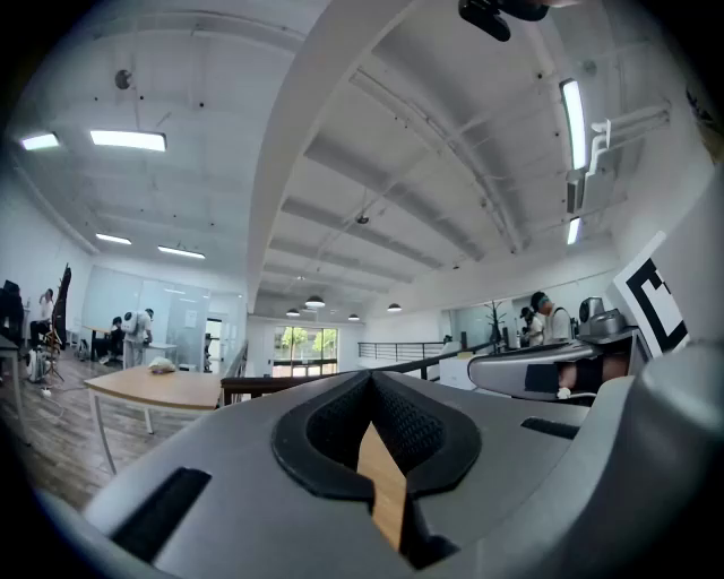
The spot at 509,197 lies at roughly 7.8 feet from the camera.
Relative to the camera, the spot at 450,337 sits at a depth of 18.0 feet.
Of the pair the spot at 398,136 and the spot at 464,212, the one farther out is the spot at 464,212.
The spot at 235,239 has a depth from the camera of 12.2 feet.
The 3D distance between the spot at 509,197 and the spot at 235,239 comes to 20.3 feet.
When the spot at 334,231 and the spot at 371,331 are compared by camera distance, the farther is the spot at 371,331.
